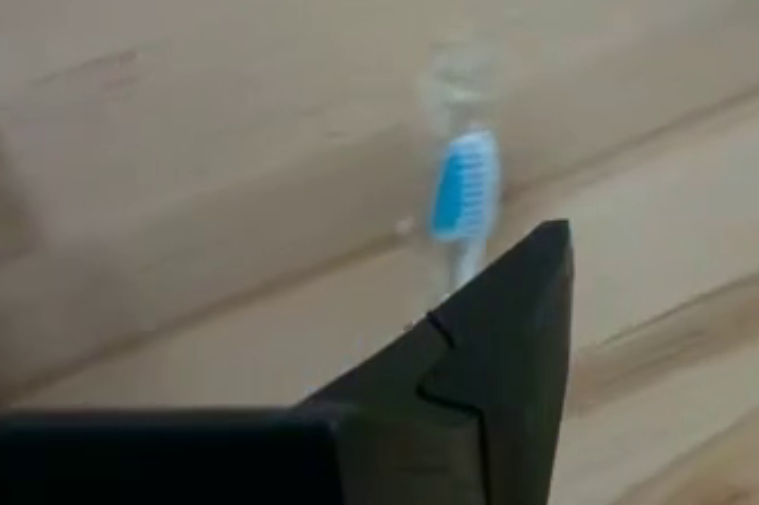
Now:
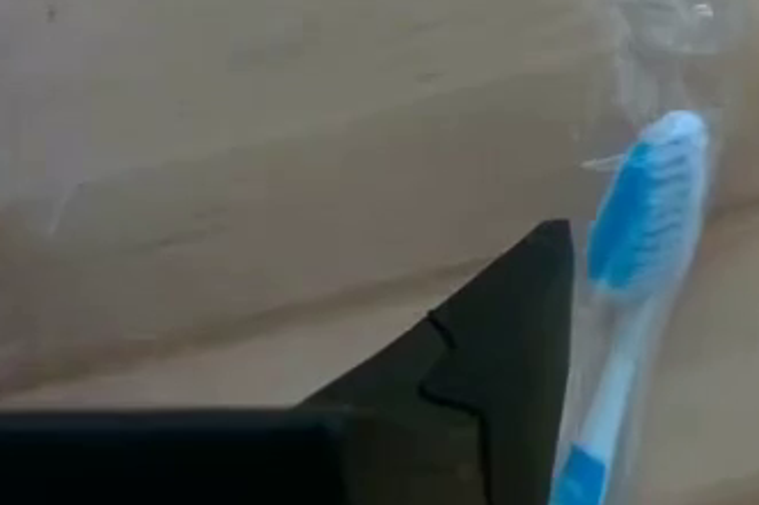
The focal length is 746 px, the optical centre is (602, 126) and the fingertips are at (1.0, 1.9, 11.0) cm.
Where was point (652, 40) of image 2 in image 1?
[454, 95]
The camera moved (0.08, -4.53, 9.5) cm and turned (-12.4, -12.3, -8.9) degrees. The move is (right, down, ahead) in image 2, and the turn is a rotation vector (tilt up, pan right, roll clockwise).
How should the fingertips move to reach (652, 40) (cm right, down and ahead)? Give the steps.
Same point in image 1: (454, 95)
Lens distortion: small
Corrected for the turn = (454, 95) rotated by (12.4, 12.3, 8.9) degrees = (633, -79)
Disparity in y = -79 - 40 = -119 px
Pixels from centre = -79 - 126 = -205 px
Depth = (focal length × move down - pixels from centre × move ahead) / disparity = (746 × (-4.53) - (-205) × 9.5) / (-119) = (-3379.38 - (-1947.5)) / (-119) = -1431.88 / (-119) = 12.0 cm
Right of the camera = (x - centre x) × depth / focal length = (652 - 602) × 12.0 / 746 = 0.8 cm
Down from the camera = (y - centre y) × depth / focal length = (40 - 126) × 12.0 / 746 = -1.4 cm
Offset = (right, down, depth) - fingertips = (0.8, -1.4, 12.0) - (1.0, 1.9, 11.0) = (-0.2, -3.3, 1.0) cm
Is that point where the fingertips would close? no
